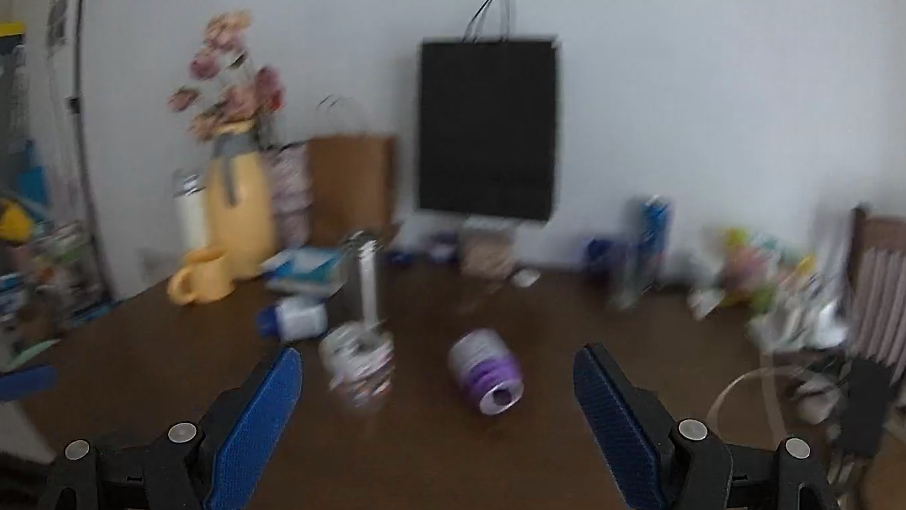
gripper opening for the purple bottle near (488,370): 7.3 cm
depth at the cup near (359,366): 40.3 cm
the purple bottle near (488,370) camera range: 43.7 cm
